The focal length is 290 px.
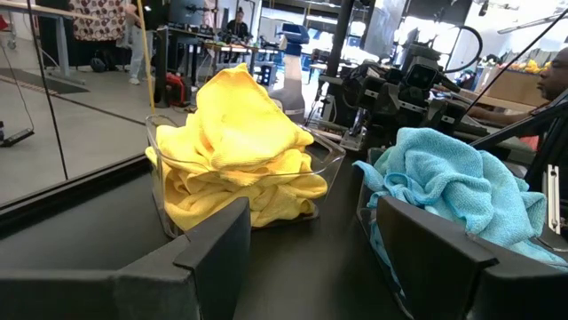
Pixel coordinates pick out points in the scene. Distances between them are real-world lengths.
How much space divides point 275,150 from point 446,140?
0.639 ft

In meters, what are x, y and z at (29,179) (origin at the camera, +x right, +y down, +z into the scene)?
(-1.746, 0.109, 1.933)

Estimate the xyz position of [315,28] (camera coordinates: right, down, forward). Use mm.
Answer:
(435, -2018, 4285)

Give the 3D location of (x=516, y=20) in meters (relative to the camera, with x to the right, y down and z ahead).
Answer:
(2.977, -1.851, 3.687)

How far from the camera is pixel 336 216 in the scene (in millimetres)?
451

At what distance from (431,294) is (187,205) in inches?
11.29

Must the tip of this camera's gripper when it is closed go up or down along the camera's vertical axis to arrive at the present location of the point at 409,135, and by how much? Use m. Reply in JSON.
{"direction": "up", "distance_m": 0.052}

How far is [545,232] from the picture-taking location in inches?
21.84

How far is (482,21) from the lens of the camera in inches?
152.23

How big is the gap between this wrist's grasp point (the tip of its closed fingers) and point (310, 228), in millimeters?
311

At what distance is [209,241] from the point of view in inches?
2.76

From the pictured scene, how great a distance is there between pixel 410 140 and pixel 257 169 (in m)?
0.184

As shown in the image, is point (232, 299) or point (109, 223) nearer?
point (232, 299)

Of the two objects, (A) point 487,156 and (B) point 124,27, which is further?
(B) point 124,27

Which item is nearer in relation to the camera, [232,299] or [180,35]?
[232,299]

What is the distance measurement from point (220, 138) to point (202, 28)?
4368 millimetres

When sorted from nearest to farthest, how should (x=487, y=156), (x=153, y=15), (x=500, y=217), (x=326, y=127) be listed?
(x=500, y=217) < (x=487, y=156) < (x=326, y=127) < (x=153, y=15)

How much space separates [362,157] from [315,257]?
436 millimetres

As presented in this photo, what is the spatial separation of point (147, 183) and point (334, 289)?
0.310m

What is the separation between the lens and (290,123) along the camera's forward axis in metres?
0.331

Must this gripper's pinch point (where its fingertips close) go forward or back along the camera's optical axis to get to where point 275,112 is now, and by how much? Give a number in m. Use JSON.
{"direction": "forward", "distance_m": 0.222}

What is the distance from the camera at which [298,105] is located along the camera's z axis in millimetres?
656

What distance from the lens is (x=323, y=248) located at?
1.222 ft

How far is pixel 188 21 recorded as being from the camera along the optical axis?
3.973m

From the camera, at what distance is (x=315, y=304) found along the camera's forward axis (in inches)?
11.13

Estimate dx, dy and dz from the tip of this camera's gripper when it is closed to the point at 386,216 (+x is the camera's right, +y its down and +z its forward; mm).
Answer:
(23, -1, -14)

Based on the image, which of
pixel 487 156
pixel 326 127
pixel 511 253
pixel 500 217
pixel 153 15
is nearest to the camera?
pixel 511 253
